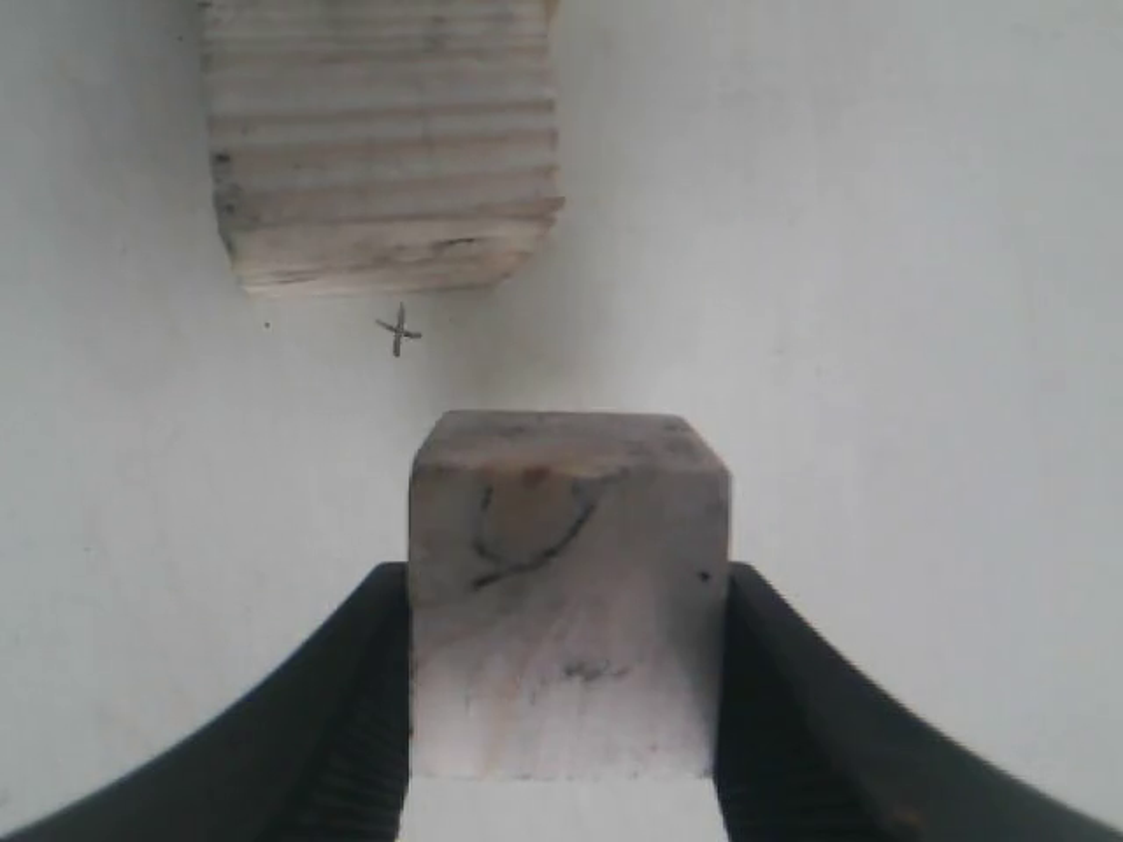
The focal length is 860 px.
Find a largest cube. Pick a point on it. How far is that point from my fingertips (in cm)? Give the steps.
Where the fingertips would meet: pixel (555, 616), depth ≈ 12.0 cm
Largest cube: pixel (571, 534), depth ≈ 9.8 cm
Ahead = object depth - fingertip depth = 9.8 - 12.0 = -2.2 cm
Right of the fingertips ≈ 0.2 cm
Down from the fingertips ≈ -1.5 cm
Total distance = √(ahead² + right² + down²) = √((-2.2)² + 0.2² + (-1.5)²) = 2.7 cm
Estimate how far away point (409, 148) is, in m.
0.119
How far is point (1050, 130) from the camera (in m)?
0.213
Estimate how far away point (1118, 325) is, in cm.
21.2
